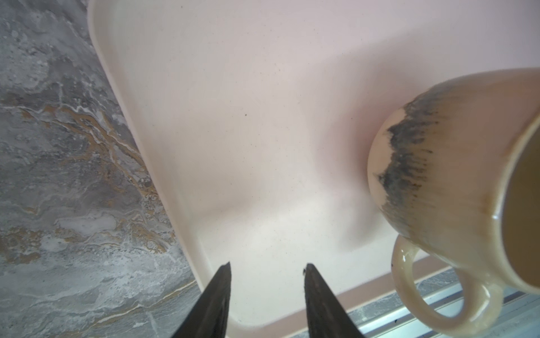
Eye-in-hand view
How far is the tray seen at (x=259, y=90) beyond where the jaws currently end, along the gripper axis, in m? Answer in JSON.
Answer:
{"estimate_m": 0.086}
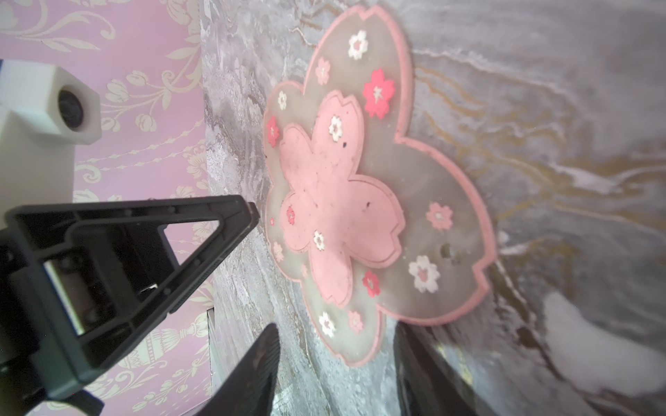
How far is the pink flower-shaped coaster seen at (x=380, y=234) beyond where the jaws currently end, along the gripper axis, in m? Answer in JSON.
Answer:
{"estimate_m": 0.020}
